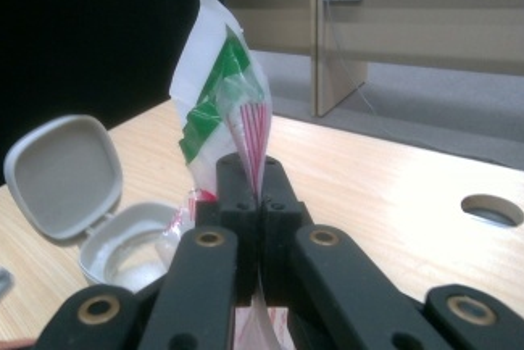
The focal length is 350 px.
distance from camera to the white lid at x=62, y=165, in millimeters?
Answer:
230 mm.
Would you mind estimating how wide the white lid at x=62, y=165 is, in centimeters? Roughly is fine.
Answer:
8 cm.
